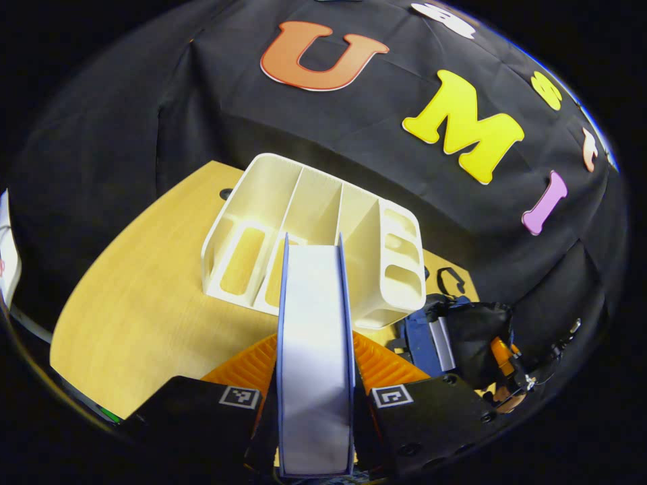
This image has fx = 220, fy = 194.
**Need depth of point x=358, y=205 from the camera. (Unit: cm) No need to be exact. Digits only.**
41

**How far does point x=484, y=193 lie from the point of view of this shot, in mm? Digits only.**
530

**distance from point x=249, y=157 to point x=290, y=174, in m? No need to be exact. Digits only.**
0.29

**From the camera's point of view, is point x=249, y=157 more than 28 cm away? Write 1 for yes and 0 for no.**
1

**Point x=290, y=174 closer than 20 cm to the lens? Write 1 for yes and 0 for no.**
0

